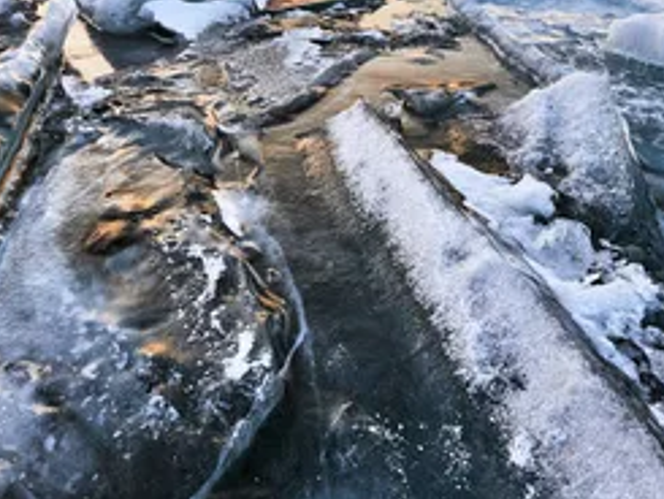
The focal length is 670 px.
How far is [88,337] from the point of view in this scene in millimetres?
2070

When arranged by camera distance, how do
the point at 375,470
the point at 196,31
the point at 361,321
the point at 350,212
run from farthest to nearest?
1. the point at 196,31
2. the point at 350,212
3. the point at 361,321
4. the point at 375,470

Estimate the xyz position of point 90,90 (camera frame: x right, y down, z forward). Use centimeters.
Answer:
(-152, -101, 407)

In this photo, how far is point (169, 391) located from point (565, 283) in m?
1.33

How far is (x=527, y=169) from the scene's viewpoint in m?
3.03

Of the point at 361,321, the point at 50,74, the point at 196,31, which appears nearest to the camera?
the point at 361,321

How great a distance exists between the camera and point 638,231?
8.47ft

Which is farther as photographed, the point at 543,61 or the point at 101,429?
the point at 543,61

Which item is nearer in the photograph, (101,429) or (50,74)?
(101,429)

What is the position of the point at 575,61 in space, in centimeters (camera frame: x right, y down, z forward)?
(176, -137, 466)

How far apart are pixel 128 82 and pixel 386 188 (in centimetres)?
231

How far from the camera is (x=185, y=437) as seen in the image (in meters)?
1.78

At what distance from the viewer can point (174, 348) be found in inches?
79.6

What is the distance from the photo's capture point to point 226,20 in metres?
5.70

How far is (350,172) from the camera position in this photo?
9.75ft

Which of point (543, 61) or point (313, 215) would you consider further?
point (543, 61)

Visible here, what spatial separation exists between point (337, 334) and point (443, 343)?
1.07 ft

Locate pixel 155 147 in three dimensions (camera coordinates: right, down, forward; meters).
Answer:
(-0.86, -0.51, 3.20)

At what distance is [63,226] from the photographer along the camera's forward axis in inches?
102

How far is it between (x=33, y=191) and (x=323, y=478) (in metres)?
1.88

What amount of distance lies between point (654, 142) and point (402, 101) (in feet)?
4.57

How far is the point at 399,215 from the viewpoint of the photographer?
101 inches

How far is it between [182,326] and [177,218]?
0.64 metres
